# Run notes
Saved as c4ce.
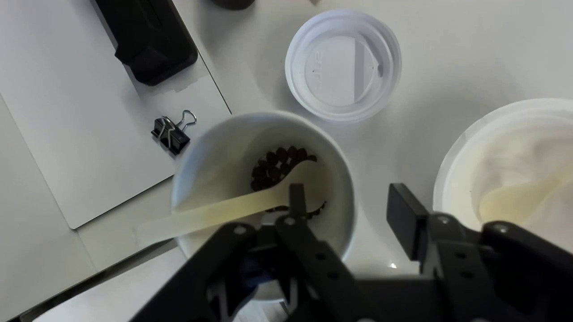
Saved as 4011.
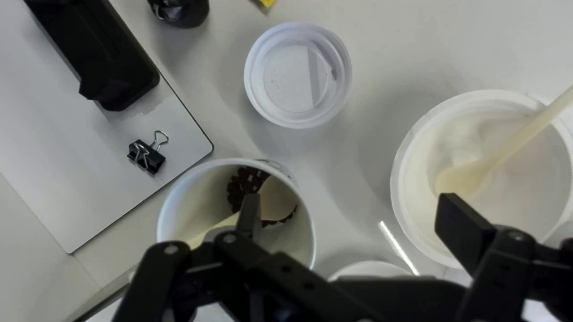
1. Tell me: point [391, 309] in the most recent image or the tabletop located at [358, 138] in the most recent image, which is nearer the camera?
point [391, 309] in the most recent image
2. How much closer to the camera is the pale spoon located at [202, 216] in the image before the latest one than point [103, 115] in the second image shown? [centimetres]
17.4 centimetres
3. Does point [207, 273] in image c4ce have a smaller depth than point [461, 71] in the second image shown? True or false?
true
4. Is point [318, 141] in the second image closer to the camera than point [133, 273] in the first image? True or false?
false
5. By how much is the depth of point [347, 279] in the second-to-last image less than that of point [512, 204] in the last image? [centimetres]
23.5 centimetres
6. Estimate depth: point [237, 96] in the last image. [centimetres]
32.7 centimetres
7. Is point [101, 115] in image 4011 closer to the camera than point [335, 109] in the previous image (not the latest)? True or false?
false
